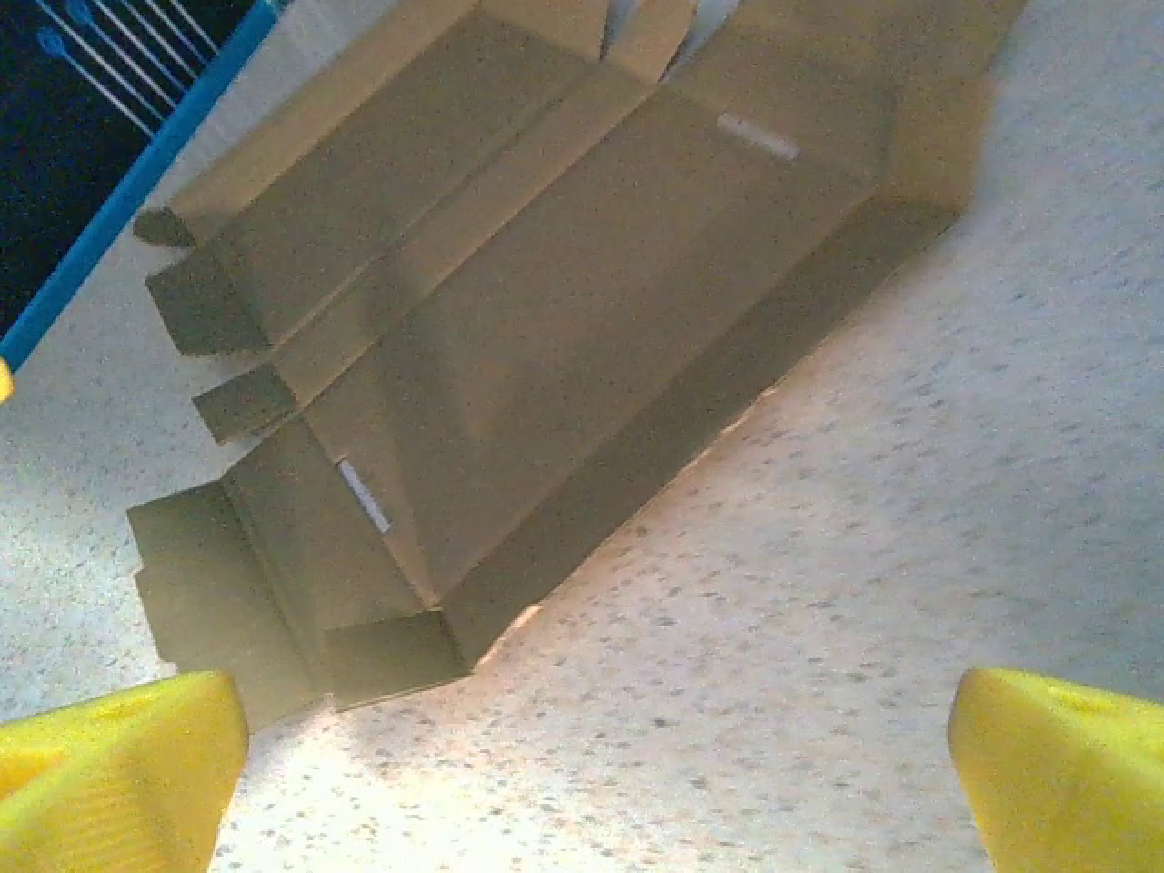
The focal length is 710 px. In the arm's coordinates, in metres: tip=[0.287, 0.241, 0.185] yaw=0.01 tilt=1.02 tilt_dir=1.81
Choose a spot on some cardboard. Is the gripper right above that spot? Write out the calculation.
Cardboard: at (502, 350)
Where the gripper would land: (777, 793)
Gap right in the picture ≈ -0.110 m
Gap up in the picture ≈ 0.207 m
Picture right, in the arm's axes = (cos(yaw), sin(yaw)) = (cos(0.01), sin(0.01)) = (1.000, 0.010)
Picture up, in the arm's axes = (-sin(yaw), cos(yaw)) = (-0.010, 1.000)
Move = gap right · picture right + gap up · picture up = -0.110 · (1.000, 0.010) + 0.207 · (-0.010, 1.000) = (-0.112, 0.206) m
New position = tip + move = (0.287, 0.241) + (-0.112, 0.206) = (0.175, 0.447) m
Length of the move = √((-0.112)² + 0.206²) = 0.234 m
Lined up (within 0.02 m)? 0.234 ≥ 0.02, so no
